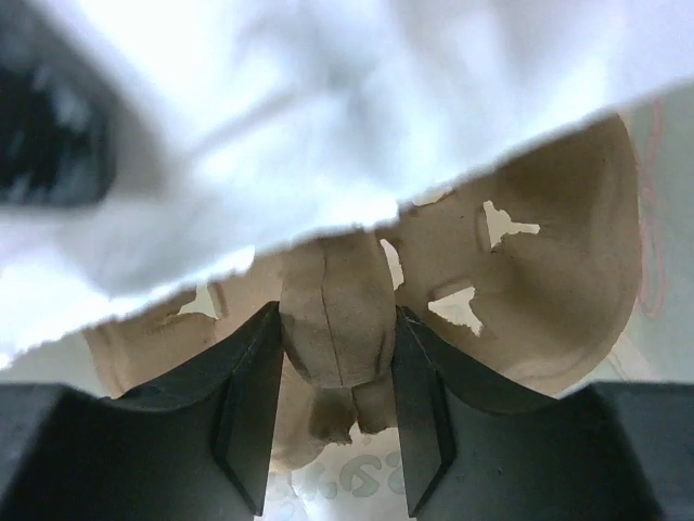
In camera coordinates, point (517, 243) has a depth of 15.2 cm.
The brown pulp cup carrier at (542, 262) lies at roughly 14.9 cm from the camera.
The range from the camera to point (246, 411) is 8.3 cm.
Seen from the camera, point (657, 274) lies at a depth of 32.2 cm.
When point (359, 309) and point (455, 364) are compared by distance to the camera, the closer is point (455, 364).
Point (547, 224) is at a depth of 14.5 cm.
